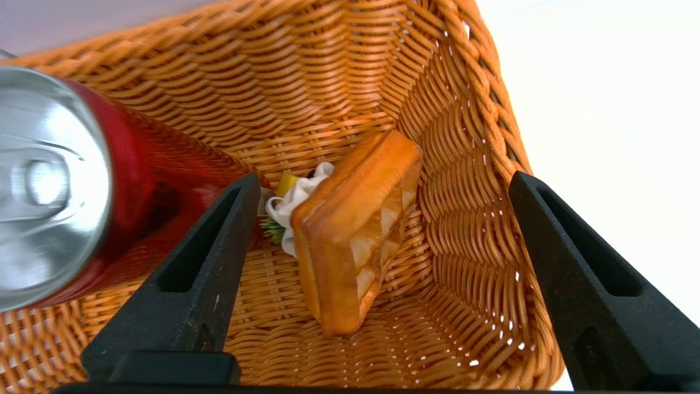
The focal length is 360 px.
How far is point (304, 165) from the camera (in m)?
0.228
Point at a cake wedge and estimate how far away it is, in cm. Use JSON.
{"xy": [355, 230], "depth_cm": 16.7}
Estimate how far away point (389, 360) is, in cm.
17.5
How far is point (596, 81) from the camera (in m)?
0.238
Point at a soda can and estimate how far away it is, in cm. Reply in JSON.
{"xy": [59, 180], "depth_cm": 8.2}
